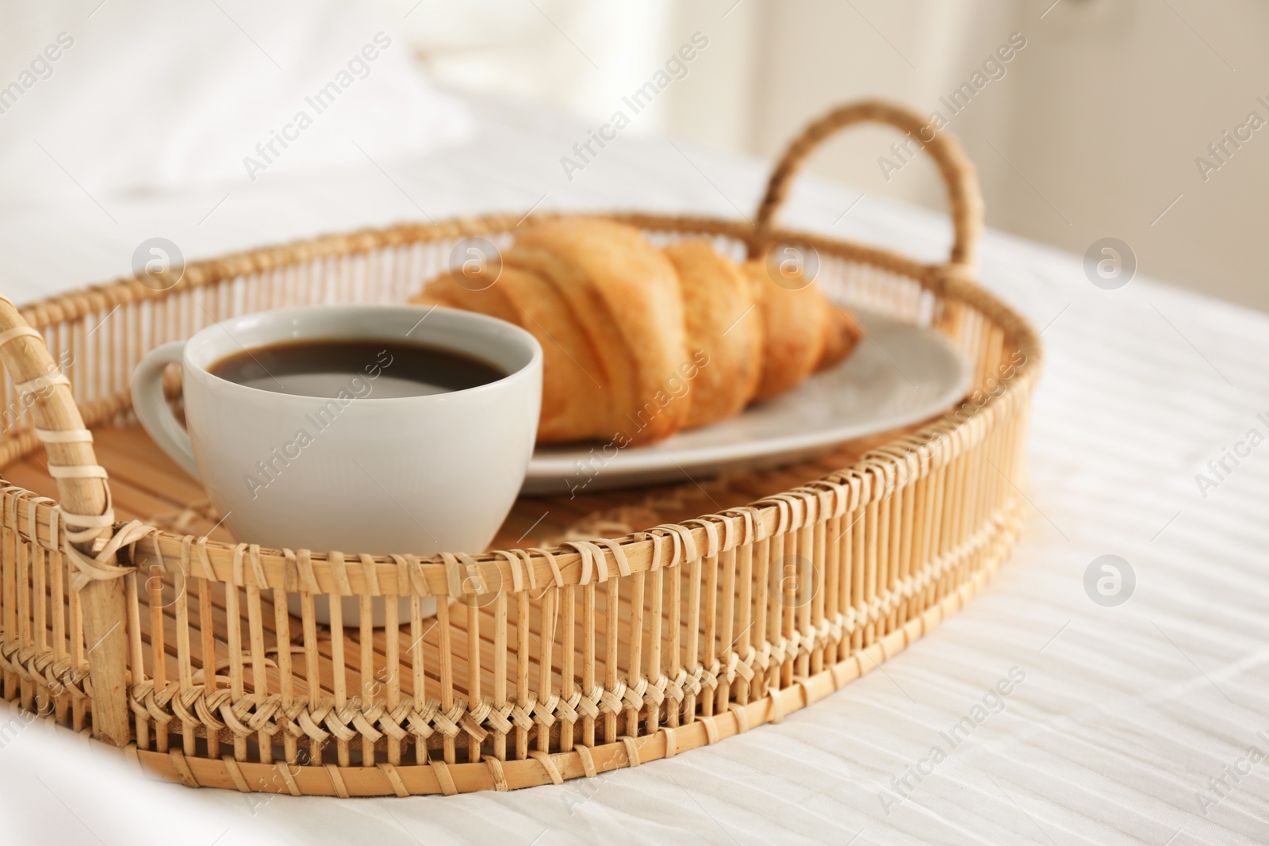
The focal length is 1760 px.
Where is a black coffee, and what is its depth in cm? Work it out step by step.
Pixel: (354, 369)
Opposite edges: (209, 367), (504, 374)
Apparent span = √((504 − 209)² + (374 − 367)²) = 295 px
Real span ≈ 8.0 cm
Distance from the camera = focal length × real span ÷ apparent span = 1760 × 8.0 ÷ 295 = 47.7 cm
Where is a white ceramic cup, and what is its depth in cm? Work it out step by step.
Pixel: (353, 435)
Opposite edges: (143, 424), (532, 443)
Apparent span = √((532 − 143)² + (443 − 424)²) = 389 px
Real span ≈ 9.8 cm
Distance from the camera = focal length × real span ÷ apparent span = 1760 × 9.8 ÷ 389 = 44.3 cm
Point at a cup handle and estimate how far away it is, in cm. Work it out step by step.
Pixel: (160, 407)
Opposite edges: (149, 351), (196, 478)
Apparent span = √((196 − 149)² + (478 − 351)²) = 135 px
Real span ≈ 3.6 cm
Distance from the camera = focal length × real span ÷ apparent span = 1760 × 3.6 ÷ 135 = 46.9 cm
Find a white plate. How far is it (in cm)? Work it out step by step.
Pixel: (784, 420)
Opposite edges: (524, 492), (966, 363)
Apparent span = √((966 − 524)² + (492 − 363)²) = 460 px
Real span ≈ 15.4 cm
Distance from the camera = focal length × real span ÷ apparent span = 1760 × 15.4 ÷ 460 = 58.9 cm
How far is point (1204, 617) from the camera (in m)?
0.52
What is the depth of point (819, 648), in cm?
46.5
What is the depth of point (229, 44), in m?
0.83
